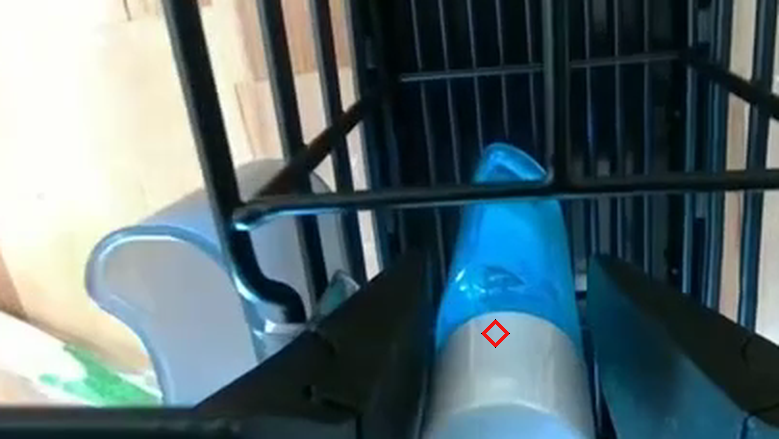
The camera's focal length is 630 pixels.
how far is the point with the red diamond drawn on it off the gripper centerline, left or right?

0.2 inches left.

